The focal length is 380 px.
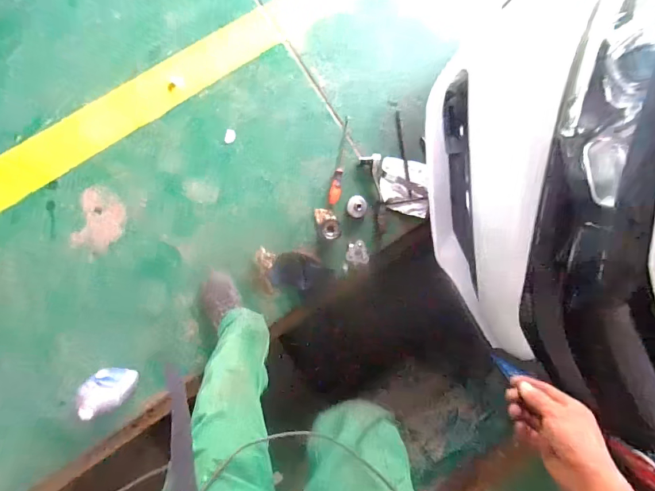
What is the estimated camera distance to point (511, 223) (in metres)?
0.757

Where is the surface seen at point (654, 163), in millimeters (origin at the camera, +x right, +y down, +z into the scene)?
(481, -120, 579)

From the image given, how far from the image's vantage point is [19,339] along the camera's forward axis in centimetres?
108.4

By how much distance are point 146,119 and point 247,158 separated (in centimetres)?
30.8

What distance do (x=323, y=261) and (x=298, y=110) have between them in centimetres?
47.3

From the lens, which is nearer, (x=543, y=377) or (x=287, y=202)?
(x=543, y=377)

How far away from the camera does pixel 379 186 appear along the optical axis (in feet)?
3.953

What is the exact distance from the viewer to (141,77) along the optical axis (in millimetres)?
1047

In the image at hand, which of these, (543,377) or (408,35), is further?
(408,35)

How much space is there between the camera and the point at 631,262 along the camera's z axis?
0.619 meters

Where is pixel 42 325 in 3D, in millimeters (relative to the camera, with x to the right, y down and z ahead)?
(-859, 242, 1093)

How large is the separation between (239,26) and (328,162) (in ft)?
1.593

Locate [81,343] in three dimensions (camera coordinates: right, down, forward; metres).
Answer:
(-0.756, 0.301, 1.120)

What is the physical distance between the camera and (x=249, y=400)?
2.267 ft

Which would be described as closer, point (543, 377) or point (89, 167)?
point (543, 377)

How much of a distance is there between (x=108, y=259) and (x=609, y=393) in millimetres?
1253

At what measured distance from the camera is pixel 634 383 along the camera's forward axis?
0.690 meters

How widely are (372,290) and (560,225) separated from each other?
0.605 m

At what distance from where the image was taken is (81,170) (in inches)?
42.10

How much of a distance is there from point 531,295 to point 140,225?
1.021 meters

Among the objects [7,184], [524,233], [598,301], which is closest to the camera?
[598,301]

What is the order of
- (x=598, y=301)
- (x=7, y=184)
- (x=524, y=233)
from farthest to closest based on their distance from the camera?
(x=7, y=184), (x=524, y=233), (x=598, y=301)

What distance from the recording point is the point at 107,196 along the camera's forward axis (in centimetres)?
107.0
